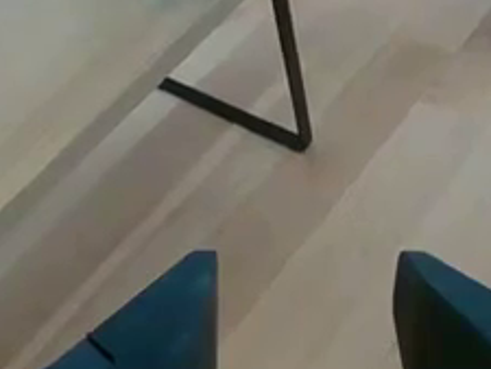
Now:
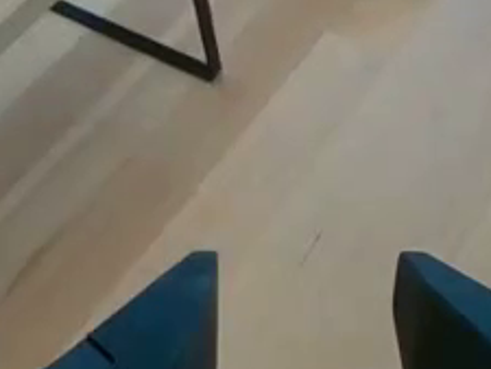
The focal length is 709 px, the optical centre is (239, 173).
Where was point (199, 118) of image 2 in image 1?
[291, 189]
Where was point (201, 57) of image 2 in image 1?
[292, 128]
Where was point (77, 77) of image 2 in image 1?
[169, 150]
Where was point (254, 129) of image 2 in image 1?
[346, 201]
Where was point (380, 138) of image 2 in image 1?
[477, 211]
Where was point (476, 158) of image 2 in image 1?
out of view
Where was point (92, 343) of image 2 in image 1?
on the gripper
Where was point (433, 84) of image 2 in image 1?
out of view
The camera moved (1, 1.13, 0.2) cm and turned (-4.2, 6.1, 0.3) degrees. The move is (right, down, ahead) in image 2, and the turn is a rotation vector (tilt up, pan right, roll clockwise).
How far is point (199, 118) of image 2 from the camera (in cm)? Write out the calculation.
In image 1: (291, 189)
Lens distortion: small
Without the rotation = (291, 189) rotated by (4.2, -6.1, -0.3) degrees = (215, 137)
Disparity in y = 137 - 118 = 19 px
Pixels from centre = 137 - 173 = -36 px
Depth = (focal length · move down - pixels from centre · move ahead) / disparity = (709 · 1.13 - (-36) · 0.2) / 19 = (801.17 - (-7.2)) / 19 = 808.37 / 19 = 42.5 cm
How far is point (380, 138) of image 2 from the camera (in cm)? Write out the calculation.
In image 1: (477, 211)
Lens distortion: small
Without the rotation = (477, 211) rotated by (4.2, -6.1, -0.3) degrees = (395, 158)
Disparity in y = 158 - 138 = 20 px
Pixels from centre = 158 - 173 = -15 px
Depth = (focal length · move down - pixels from centre · move ahead) / disparity = (709 · 1.13 - (-15) · 0.2) / 20 = (801.17 - (-3)) / 20 = 804.17 / 20 = 40.2 cm
